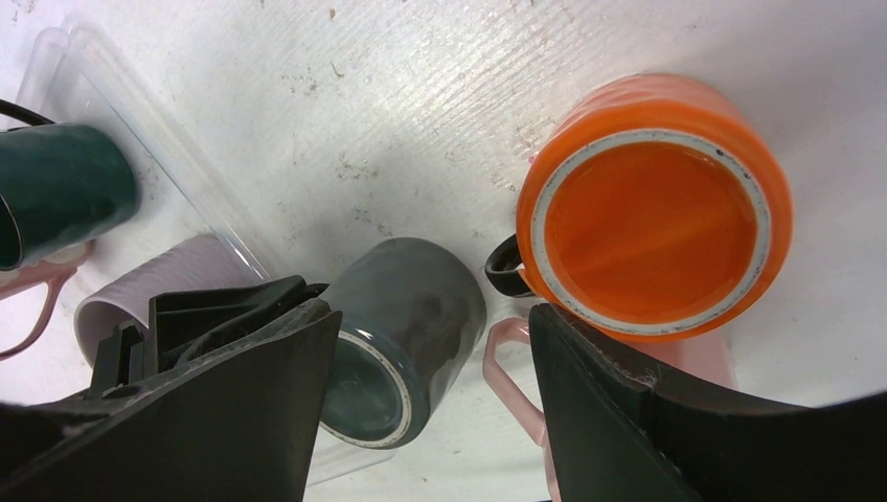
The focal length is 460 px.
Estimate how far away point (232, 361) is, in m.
0.088
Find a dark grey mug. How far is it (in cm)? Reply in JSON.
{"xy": [408, 297], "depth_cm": 22.6}
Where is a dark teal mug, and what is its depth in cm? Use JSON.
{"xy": [69, 188], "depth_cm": 29.8}
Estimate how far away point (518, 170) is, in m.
0.235
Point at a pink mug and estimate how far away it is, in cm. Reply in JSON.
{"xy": [53, 269], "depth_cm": 37.2}
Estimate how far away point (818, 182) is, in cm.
19.0
